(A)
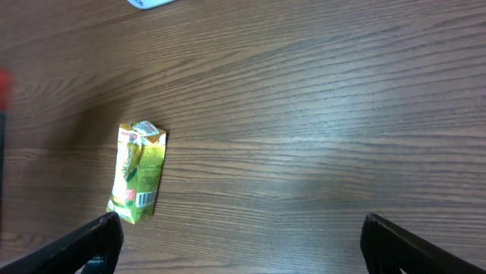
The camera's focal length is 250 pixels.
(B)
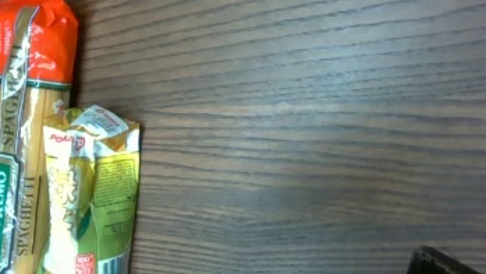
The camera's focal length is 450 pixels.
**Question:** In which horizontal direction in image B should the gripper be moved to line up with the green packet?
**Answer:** left

